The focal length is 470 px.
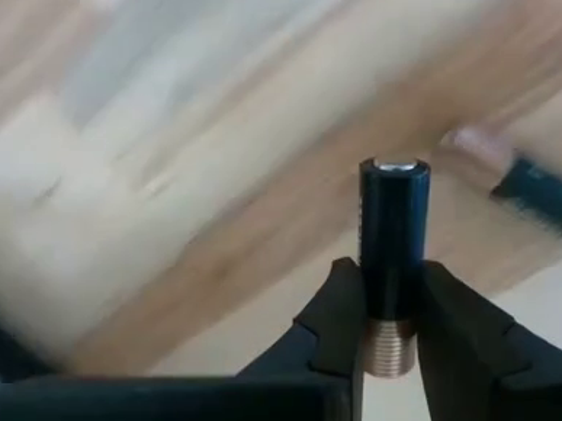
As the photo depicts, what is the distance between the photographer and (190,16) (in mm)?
123

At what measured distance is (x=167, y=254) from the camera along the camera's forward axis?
15.7 centimetres

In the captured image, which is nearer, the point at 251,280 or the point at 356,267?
the point at 356,267

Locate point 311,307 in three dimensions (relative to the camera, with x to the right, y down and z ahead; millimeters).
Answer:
(6, 17, 82)

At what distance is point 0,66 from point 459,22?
0.408ft

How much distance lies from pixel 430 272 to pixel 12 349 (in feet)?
0.527

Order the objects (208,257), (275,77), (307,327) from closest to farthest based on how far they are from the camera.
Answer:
(307,327) → (275,77) → (208,257)

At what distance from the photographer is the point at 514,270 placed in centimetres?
13.4

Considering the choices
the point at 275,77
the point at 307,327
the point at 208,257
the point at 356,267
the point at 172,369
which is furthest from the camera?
the point at 172,369

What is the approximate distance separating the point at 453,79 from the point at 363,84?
23 millimetres

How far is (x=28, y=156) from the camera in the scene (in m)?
0.152

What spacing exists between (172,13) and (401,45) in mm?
59

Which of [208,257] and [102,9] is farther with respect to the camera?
[208,257]

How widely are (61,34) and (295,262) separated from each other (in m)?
0.090

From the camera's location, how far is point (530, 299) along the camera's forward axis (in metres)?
0.137

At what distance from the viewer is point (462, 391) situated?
0.211ft

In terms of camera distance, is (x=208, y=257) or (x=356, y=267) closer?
(x=356, y=267)

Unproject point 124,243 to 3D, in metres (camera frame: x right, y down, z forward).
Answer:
(-0.049, 0.011, 0.159)

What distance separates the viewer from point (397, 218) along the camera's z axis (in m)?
0.083

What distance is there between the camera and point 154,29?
0.127 meters

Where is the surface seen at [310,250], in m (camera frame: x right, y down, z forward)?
(0.009, 0.012, 0.146)

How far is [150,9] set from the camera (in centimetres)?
12.5
